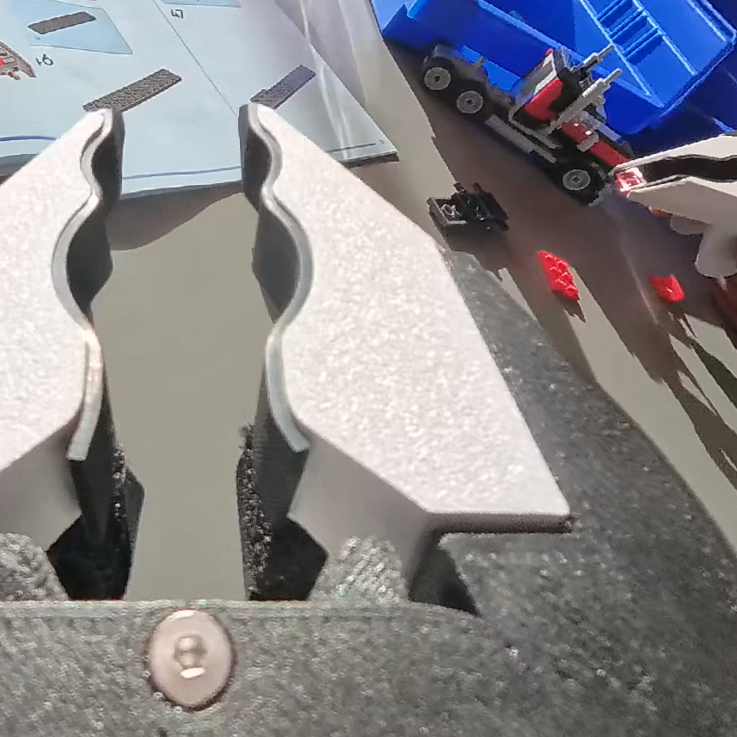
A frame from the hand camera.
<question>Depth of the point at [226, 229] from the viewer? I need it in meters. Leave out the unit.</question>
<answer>0.241</answer>
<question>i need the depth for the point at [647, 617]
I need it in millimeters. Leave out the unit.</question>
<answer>70</answer>
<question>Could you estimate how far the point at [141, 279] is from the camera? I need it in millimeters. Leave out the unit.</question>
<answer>205</answer>
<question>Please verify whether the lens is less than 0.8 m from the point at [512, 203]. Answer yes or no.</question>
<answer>yes</answer>
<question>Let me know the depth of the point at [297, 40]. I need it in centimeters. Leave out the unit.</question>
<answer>34.3</answer>
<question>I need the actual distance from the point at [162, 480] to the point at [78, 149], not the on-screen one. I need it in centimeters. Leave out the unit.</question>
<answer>10.1</answer>
